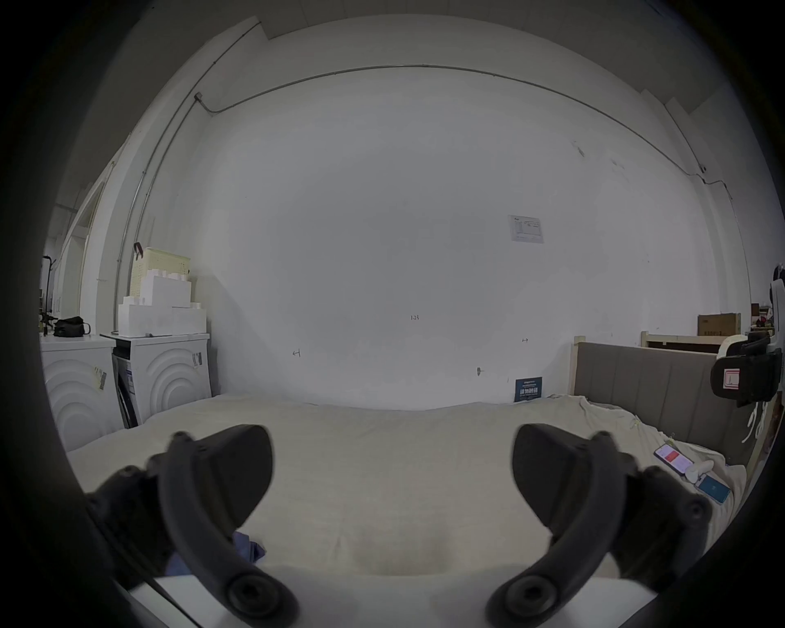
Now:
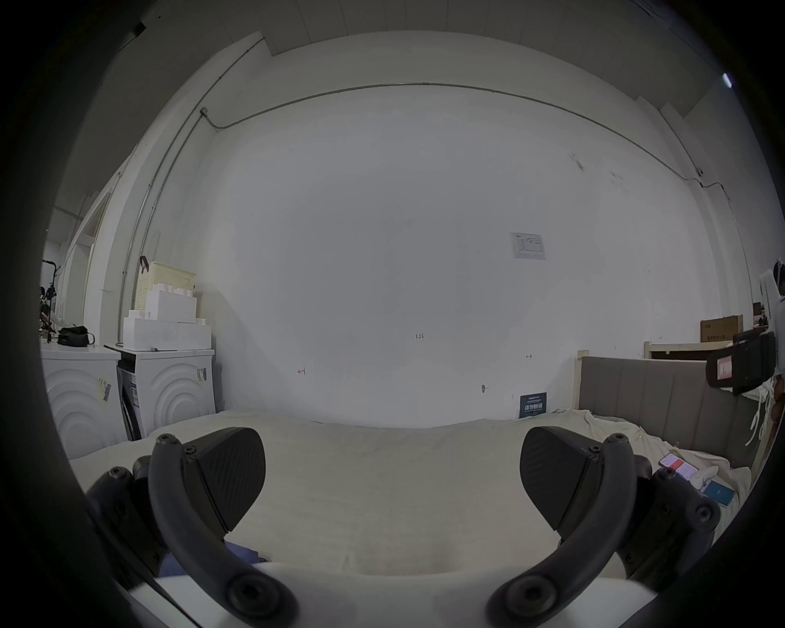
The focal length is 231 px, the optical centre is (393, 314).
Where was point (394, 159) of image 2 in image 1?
[391, 139]
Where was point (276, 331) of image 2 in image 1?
[270, 313]
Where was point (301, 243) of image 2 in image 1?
[296, 225]
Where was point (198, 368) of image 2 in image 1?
[194, 352]
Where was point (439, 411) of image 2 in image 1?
[434, 393]
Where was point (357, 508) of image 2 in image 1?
[350, 490]
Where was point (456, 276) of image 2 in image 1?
[452, 258]
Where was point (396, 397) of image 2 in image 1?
[391, 378]
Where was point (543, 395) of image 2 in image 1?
[539, 380]
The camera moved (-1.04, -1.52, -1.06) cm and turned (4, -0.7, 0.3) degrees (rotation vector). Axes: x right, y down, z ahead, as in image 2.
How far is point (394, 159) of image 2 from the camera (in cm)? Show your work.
Match in image 1: (391, 139)
Lens distortion: too large to triangulate
Depth ≈ 129.9 cm
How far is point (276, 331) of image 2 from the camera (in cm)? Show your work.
Match in image 1: (270, 313)
Lens distortion: too large to triangulate
Depth ≈ 123.0 cm
